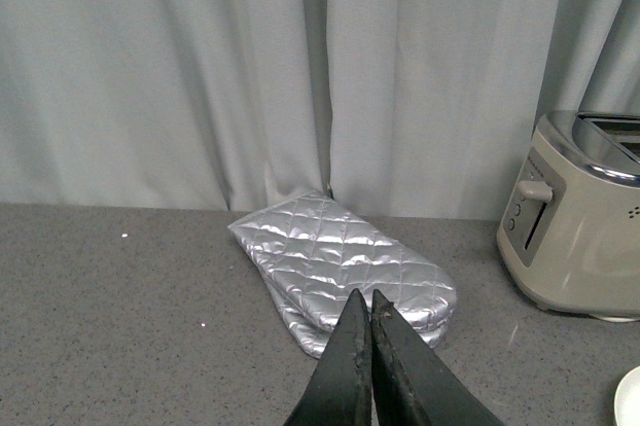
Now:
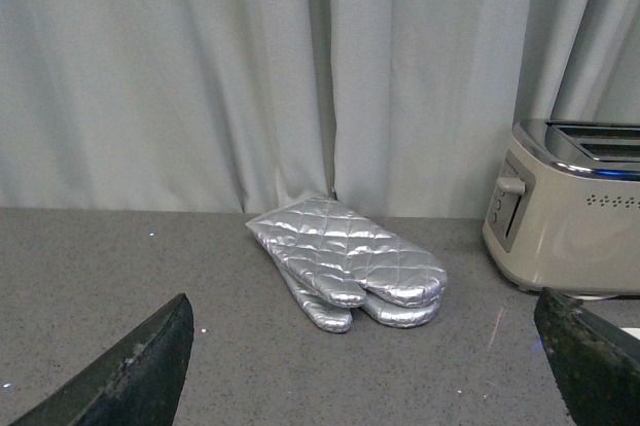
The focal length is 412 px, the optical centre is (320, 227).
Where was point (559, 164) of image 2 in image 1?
[595, 167]
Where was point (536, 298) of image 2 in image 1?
[558, 319]
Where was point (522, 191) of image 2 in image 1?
[548, 199]
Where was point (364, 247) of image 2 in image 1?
[362, 256]
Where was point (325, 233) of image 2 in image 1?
[318, 238]
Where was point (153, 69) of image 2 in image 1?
[121, 47]
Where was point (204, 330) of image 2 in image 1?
[174, 356]
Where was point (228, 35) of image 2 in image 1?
[207, 7]
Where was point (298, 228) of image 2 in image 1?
[288, 232]
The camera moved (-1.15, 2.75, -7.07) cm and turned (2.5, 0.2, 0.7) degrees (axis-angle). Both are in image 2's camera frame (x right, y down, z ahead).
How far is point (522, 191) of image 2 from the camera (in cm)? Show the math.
Same point in image 1: (548, 199)
Lens distortion: small
Corrected for the turn = (548, 199) rotated by (-2.5, -0.2, -0.7) degrees = (545, 214)
Disparity in x = 545 − 522 = 23 px
Pixels from centre = 545 − 320 = 225 px
Depth = (focal length × move right − pixels from centre × move ahead) / disparity = (412 × (-1.15) − 225 × (-7.07)) / 23 = (-473.8 − (-1590.75)) / 23 = 1116.95 / 23 = 48.6 cm
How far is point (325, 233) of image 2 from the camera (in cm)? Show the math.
Same point in image 1: (318, 238)
Lens distortion: small
Corrected for the turn = (318, 238) rotated by (-2.5, -0.2, -0.7) degrees = (317, 256)
Disparity in y = 256 − 233 = 23 px
Pixels from centre = 256 − 227 = 29 px
Depth = (focal length × move down − pixels from centre × move ahead) / disparity = (412 × 2.75 − 29 × (-7.07)) / 23 = (1133 − (-205.03)) / 23 = 1338.03 / 23 = 58.2 cm
